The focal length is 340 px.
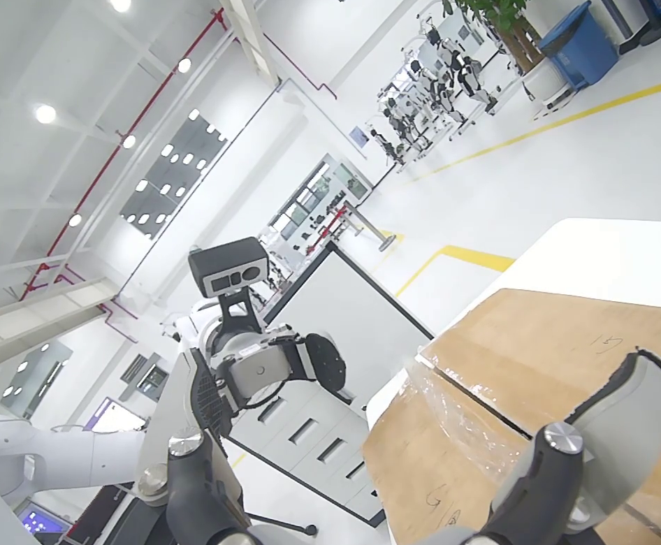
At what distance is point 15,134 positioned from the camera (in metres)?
3.69

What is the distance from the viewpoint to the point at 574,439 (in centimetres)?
6.6

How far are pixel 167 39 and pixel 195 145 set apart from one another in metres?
1.31

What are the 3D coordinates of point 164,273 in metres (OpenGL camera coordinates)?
(-2.510, -0.082, -5.483)

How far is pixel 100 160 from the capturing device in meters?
4.88

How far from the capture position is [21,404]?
473.1 cm

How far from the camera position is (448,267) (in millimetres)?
2262

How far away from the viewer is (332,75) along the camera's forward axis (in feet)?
16.98

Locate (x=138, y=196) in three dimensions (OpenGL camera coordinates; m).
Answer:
(-2.815, 1.057, -5.448)

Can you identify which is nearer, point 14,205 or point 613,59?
point 613,59

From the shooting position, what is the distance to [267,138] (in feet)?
17.71

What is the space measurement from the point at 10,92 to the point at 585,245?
4713 millimetres

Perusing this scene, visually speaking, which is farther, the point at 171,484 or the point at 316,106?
the point at 316,106

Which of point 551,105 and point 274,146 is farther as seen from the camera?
point 274,146

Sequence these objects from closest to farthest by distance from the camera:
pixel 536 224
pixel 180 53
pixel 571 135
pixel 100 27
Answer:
pixel 536 224, pixel 571 135, pixel 100 27, pixel 180 53

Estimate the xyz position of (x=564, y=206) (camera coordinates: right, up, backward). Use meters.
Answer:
(1.237, 0.344, -1.738)

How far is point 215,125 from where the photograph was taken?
17.684 feet

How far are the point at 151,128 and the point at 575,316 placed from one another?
19.192 feet

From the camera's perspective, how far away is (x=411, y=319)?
97.5cm

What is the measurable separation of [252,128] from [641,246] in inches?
218.17

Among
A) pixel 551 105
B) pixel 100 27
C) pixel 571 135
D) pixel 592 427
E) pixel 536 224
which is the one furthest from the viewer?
pixel 100 27

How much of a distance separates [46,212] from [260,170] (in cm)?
269.7

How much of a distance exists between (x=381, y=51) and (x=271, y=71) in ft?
5.14
